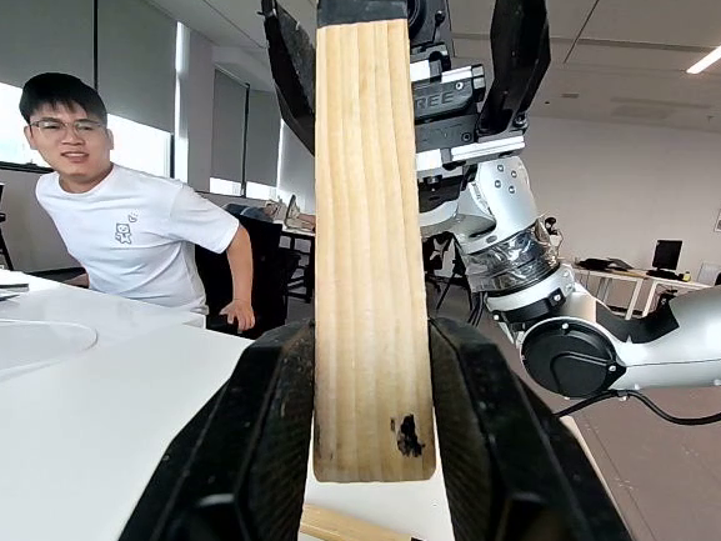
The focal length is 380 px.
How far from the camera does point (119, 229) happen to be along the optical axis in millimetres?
1000

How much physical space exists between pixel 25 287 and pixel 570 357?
3.681 feet

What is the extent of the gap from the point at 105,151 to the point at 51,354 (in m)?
0.59

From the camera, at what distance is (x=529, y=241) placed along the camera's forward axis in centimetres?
29.6

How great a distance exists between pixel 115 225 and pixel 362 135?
1096mm

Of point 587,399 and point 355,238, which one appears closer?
point 355,238

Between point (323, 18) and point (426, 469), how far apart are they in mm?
124

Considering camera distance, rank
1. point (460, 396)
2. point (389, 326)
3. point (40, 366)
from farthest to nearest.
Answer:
1. point (40, 366)
2. point (389, 326)
3. point (460, 396)

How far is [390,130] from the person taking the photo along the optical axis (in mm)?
105

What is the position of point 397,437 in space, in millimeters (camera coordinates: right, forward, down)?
(8, 80, 37)

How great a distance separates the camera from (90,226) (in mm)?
995

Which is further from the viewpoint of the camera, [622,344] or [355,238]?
[622,344]

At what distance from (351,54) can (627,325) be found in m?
0.31

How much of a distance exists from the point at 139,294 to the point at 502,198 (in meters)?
1.08

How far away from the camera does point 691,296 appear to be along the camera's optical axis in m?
0.30

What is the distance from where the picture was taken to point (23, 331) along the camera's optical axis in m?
0.66

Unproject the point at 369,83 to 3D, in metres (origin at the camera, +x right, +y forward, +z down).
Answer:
(0.002, 0.109, -0.051)

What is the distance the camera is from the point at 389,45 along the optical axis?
0.367 feet

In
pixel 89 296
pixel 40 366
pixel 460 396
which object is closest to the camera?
pixel 460 396

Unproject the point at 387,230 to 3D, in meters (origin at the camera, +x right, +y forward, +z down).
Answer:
(0.007, 0.097, -0.010)

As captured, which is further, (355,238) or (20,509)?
(20,509)

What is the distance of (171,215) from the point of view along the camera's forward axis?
3.349 feet

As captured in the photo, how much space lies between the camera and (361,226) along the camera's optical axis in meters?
0.10
